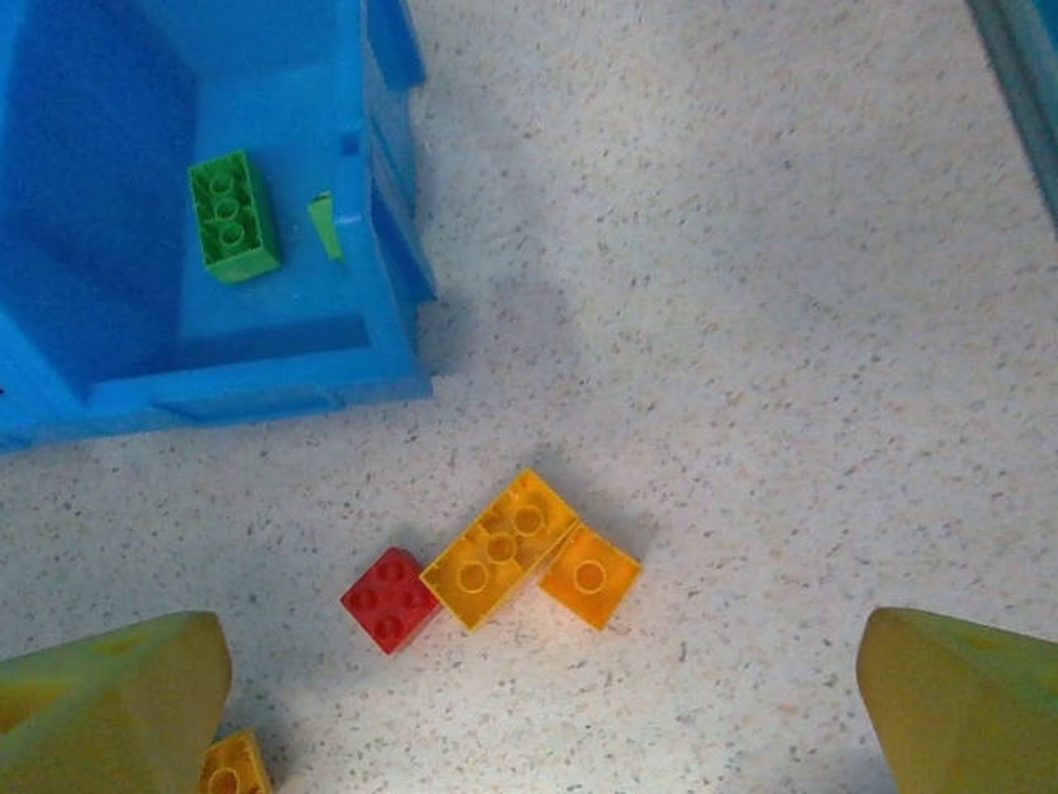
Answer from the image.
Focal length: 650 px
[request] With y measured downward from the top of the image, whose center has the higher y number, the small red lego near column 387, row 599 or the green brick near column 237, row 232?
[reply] the small red lego
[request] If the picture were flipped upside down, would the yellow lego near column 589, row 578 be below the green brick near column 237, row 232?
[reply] no
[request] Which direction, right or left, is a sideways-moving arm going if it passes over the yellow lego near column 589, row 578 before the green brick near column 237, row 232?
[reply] left
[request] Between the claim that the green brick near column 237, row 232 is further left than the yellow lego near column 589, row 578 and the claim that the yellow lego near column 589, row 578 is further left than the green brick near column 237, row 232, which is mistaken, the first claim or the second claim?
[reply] the second claim
